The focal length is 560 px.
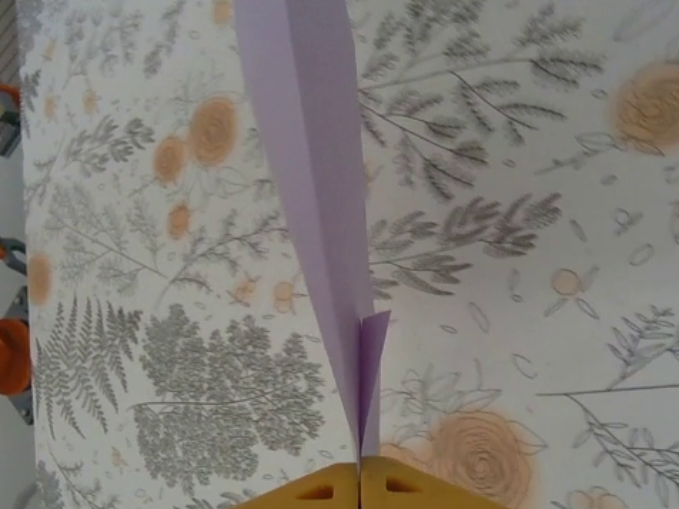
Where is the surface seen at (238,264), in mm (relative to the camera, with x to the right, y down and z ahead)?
(-53, 5, 298)

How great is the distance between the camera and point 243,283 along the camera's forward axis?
11.66 inches

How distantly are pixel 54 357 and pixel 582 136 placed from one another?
0.388m

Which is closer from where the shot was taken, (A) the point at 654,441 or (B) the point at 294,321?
(A) the point at 654,441

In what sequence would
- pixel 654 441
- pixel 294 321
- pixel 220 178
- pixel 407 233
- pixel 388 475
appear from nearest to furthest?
pixel 388 475 → pixel 654 441 → pixel 407 233 → pixel 294 321 → pixel 220 178

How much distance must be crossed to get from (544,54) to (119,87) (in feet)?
0.924

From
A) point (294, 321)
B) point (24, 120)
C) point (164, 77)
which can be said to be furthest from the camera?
point (24, 120)

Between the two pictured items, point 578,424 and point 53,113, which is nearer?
point 578,424

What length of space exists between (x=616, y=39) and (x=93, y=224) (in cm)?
33.4

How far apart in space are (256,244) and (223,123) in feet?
0.238

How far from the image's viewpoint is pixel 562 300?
0.196 metres

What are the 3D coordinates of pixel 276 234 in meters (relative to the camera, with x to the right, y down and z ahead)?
(-0.032, -0.010, 0.283)

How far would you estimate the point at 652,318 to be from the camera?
0.179m

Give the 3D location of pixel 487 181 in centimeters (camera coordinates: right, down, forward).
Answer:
(5.7, -2.8, 21.7)

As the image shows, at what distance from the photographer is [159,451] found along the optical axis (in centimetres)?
33.4

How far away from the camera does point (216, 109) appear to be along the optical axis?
0.316 m

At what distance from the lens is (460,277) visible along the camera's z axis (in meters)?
0.221

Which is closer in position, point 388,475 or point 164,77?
point 388,475

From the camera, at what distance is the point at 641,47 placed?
18.6 centimetres

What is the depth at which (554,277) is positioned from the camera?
0.652 ft

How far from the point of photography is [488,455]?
0.688 feet

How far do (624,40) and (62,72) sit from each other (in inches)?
15.34

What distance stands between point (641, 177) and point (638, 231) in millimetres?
18
